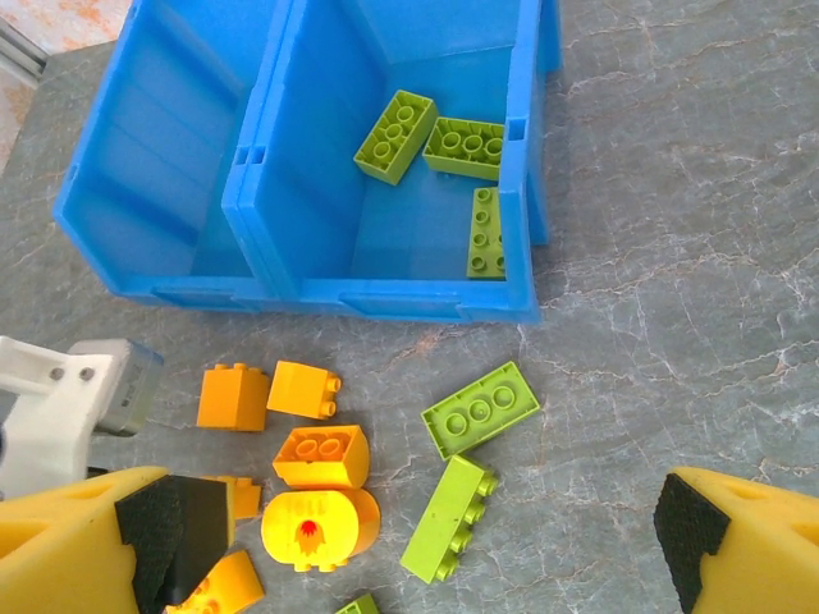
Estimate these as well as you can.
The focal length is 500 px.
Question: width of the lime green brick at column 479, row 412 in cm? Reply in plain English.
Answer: In reality, the lime green brick at column 479, row 412 is 3.2 centimeters wide.

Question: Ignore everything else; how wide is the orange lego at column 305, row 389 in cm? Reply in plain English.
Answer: The real-world width of the orange lego at column 305, row 389 is close to 3.9 centimeters.

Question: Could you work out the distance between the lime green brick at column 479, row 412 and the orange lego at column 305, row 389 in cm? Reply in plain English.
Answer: The straight-line distance between the lime green brick at column 479, row 412 and the orange lego at column 305, row 389 is 11.2 centimeters.

